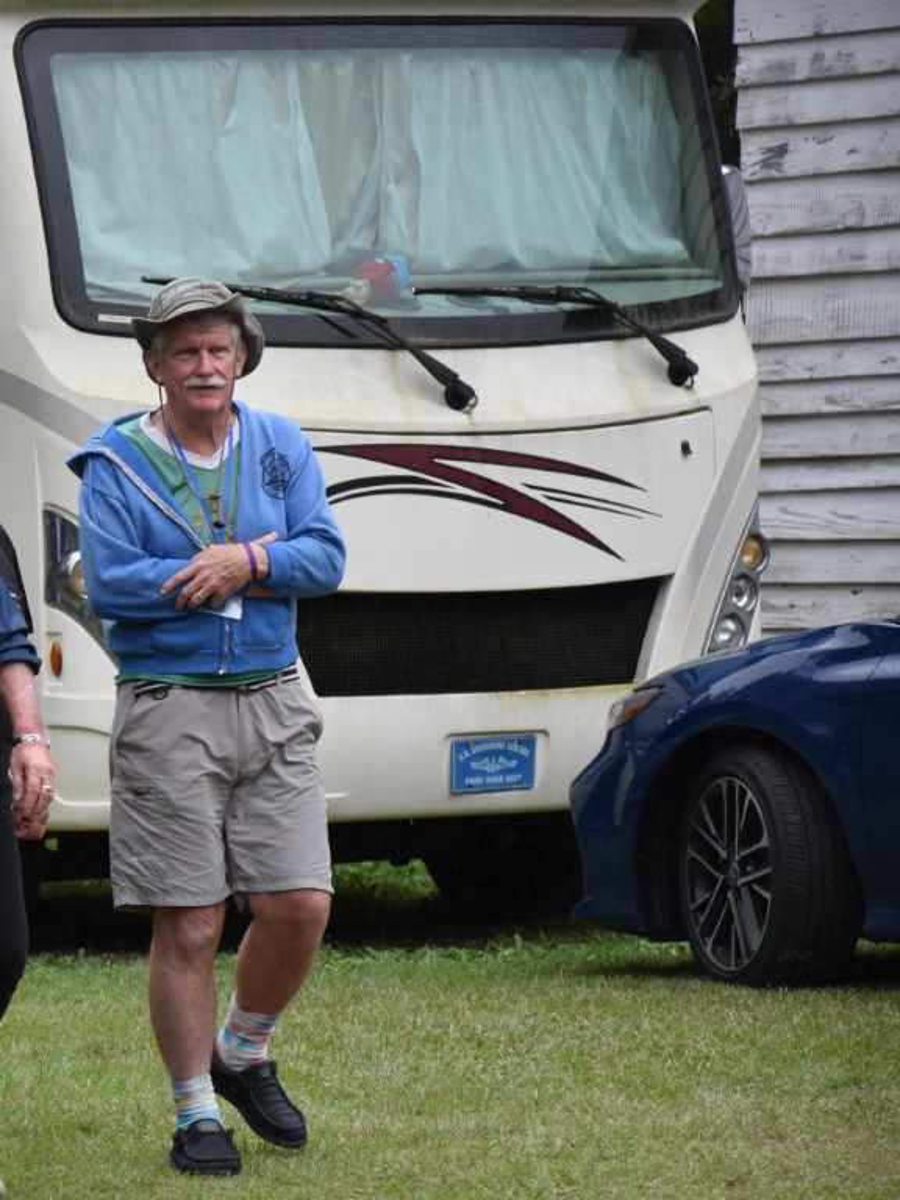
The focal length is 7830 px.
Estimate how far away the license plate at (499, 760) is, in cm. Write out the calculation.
Edge pixels: (449, 766), (536, 762)
Real size across the view ≈ 24.1 cm
Size in the image = sqrt((536 - 449)^2 + (766 - 762)^2) = 87 px
Distance = focal length * real size / size in the image = 7830 * 24.1 / 87 = 2169.0 cm
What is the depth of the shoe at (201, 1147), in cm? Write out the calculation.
Edge pixels: (169, 1153), (240, 1153)
Real size across the view ≈ 14.4 cm
Size in the image = 240 - 169 = 71 px
Distance = focal length * real size / size in the image = 7830 * 14.4 / 71 = 1588.1 cm
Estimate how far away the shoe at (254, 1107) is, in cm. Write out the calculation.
Edge pixels: (213, 1052), (305, 1145)
Real size across the view ≈ 27.1 cm
Size in the image = sqrt((305 - 213)^2 + (1145 - 1052)^2) = 131 px
Distance = focal length * real size / size in the image = 7830 * 27.1 / 131 = 1619.8 cm
